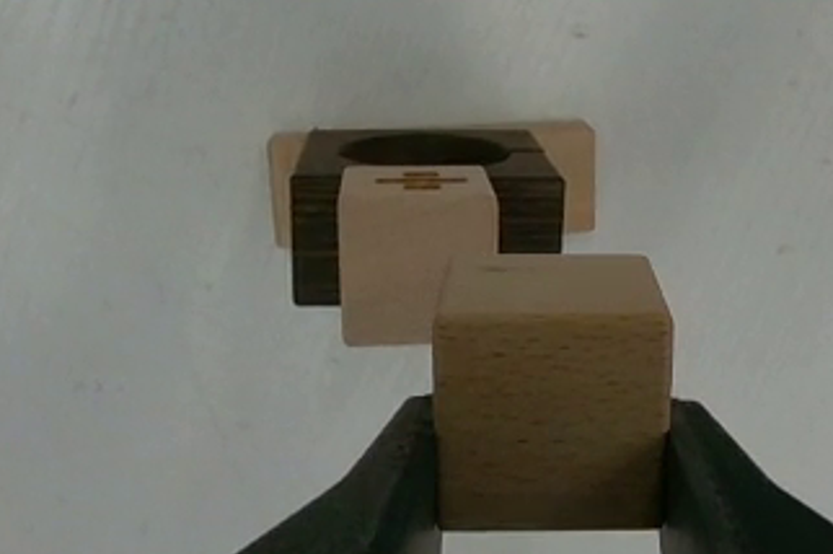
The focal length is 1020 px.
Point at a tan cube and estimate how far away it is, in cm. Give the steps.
Pixel: (552, 343)
Endpoints: (553, 257), (553, 529)
Span in pixels = 529 - 257 = 272 px
True span ~ 3.7 cm
Depth = focal length * true span / span in pixels = 1020 * 3.7 / 272 = 13.9 cm
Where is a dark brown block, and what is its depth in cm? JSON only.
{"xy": [529, 185], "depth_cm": 22.3}
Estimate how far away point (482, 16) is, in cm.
28.2
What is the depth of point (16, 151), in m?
0.271
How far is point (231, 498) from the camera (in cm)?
31.2
